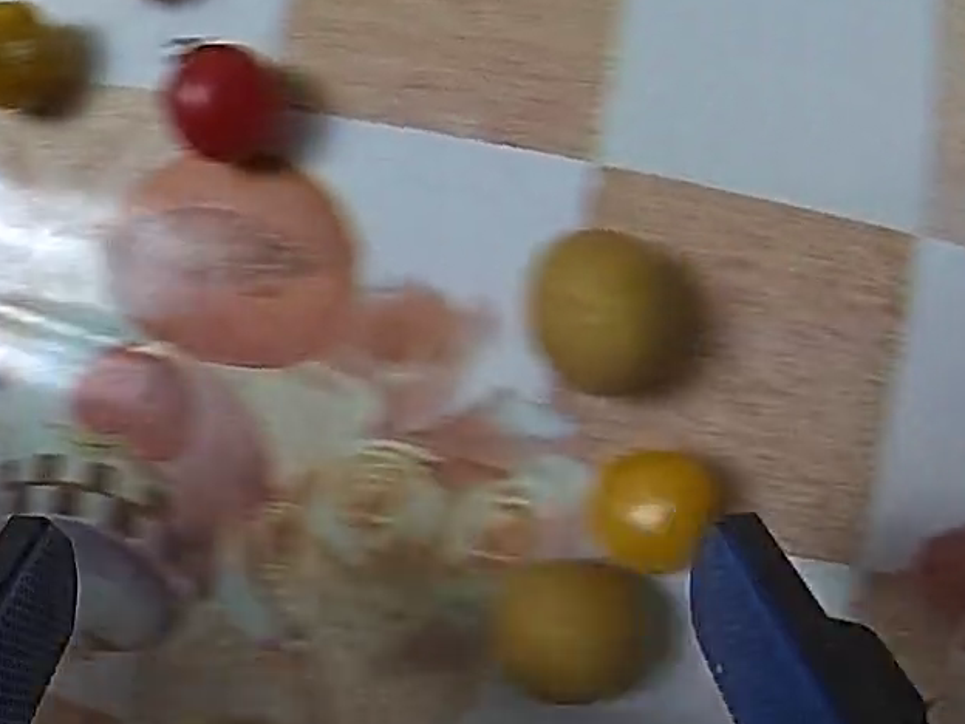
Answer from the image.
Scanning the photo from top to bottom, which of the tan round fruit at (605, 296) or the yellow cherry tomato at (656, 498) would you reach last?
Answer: the yellow cherry tomato
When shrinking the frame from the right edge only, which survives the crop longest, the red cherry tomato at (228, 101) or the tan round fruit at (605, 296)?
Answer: the red cherry tomato
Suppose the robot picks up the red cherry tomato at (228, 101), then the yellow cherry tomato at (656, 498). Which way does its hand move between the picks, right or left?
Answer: right
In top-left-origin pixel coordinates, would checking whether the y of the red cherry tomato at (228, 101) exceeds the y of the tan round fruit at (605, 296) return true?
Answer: no
